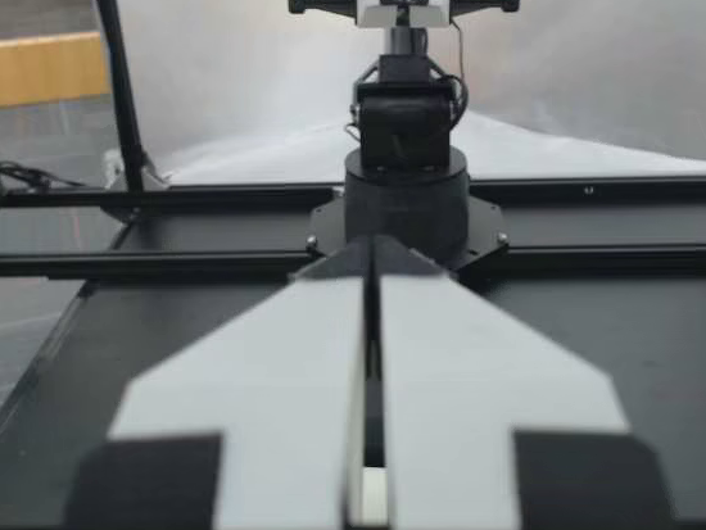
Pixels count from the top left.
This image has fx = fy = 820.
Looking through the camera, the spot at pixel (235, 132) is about 1158 millimetres away.
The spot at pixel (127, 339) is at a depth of 702 millimetres.
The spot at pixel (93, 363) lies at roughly 669 millimetres from the camera.
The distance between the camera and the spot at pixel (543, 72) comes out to 1155 millimetres.
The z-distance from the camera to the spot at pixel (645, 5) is 1054 millimetres.
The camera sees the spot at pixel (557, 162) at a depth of 1068 millimetres.
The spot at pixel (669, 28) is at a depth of 1050 millimetres.
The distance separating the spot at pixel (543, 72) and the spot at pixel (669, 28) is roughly 177 millimetres.
